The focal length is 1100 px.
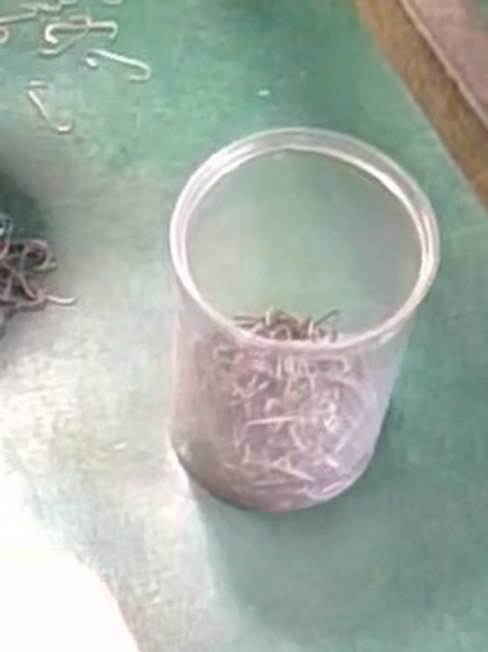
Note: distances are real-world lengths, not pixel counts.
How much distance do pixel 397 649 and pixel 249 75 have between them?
0.37m

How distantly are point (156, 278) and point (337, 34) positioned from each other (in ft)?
0.71

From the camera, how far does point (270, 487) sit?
1.585ft

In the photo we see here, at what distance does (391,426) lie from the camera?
1.721 feet

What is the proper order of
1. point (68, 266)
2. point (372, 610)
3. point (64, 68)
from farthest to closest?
point (64, 68)
point (68, 266)
point (372, 610)

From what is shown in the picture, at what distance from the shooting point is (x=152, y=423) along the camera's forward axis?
519 millimetres

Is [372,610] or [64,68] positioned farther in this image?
[64,68]

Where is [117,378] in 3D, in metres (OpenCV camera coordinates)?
(-0.062, 0.026, 0.536)

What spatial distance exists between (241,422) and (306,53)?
29.2cm

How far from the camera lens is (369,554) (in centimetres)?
48.2

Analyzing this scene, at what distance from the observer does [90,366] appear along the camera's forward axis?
0.54 m

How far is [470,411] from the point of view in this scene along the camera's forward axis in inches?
21.16

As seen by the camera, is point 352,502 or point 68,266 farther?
point 68,266

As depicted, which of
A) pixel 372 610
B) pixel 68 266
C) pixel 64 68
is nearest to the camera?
pixel 372 610

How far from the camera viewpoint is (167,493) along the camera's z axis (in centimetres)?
50.2

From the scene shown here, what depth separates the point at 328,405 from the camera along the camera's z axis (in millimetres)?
487

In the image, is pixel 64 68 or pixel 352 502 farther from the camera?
pixel 64 68

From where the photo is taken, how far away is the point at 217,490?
49.3 centimetres

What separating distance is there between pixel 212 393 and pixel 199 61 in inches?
10.70

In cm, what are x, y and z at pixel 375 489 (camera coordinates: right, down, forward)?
(6.0, 7.5, 50.5)

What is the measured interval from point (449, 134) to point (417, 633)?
0.675 feet

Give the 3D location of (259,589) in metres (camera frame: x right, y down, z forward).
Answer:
(0.007, 0.114, 0.471)
